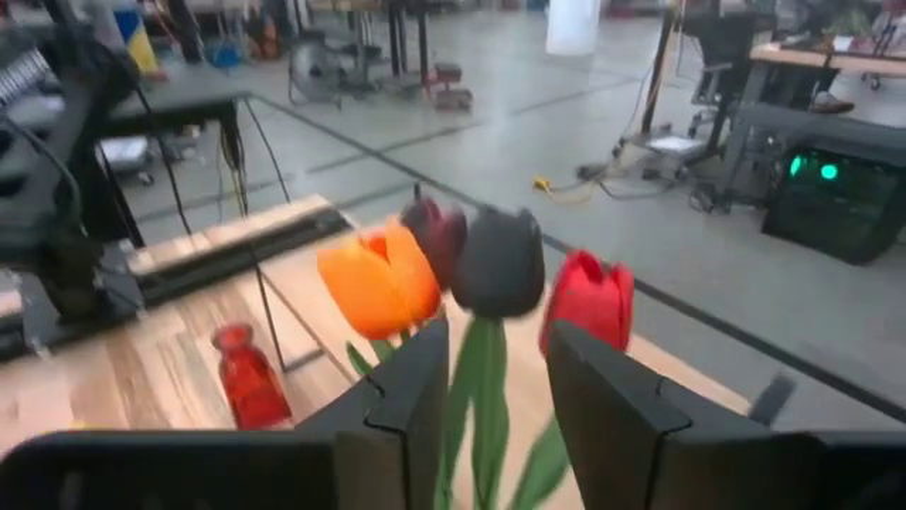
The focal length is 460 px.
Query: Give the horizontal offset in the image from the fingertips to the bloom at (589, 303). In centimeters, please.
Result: right: 3.9cm
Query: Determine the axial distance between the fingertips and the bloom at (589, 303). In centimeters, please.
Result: 5.6cm
